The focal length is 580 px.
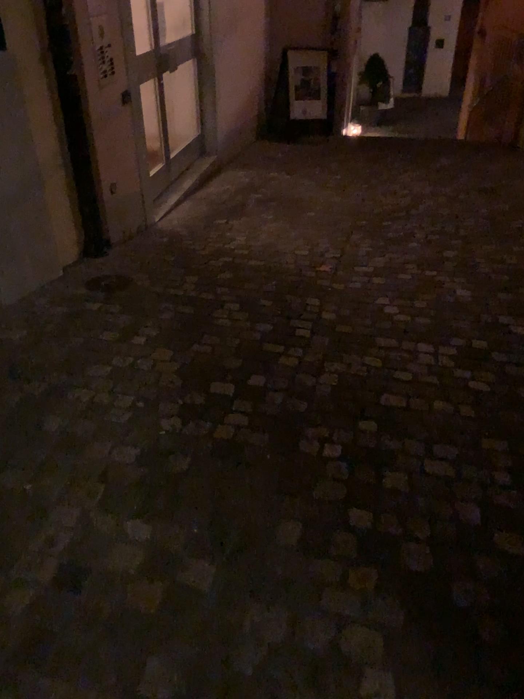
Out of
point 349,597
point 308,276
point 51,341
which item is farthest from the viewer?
point 308,276

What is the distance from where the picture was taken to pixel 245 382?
2.33 m

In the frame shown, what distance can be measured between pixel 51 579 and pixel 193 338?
139 centimetres

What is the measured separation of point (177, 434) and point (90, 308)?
46.8 inches

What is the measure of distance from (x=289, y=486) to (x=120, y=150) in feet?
8.97

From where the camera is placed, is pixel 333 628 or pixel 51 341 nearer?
pixel 333 628

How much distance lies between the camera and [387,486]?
1.81 metres

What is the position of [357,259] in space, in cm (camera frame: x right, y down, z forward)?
(64, -55, 381)

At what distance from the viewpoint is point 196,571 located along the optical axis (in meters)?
1.48

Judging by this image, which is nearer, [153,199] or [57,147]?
[57,147]

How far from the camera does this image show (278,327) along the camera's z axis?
2.82 metres

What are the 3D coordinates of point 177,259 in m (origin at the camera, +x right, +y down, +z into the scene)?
(-0.53, -0.53, 3.66)

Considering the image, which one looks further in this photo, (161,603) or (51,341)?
(51,341)

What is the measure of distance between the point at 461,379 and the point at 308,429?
776 millimetres

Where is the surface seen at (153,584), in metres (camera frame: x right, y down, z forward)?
(-0.27, 0.60, 1.43)

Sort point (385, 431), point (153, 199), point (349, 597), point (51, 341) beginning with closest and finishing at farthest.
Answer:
1. point (349, 597)
2. point (385, 431)
3. point (51, 341)
4. point (153, 199)

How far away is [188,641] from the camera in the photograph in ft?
4.30

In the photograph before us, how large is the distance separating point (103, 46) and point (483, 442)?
3001 millimetres

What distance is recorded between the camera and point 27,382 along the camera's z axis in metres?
2.22

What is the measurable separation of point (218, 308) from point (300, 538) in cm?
160

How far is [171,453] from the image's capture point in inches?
74.5

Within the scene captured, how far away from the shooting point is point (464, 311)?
3062 mm

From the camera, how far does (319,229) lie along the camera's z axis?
441cm
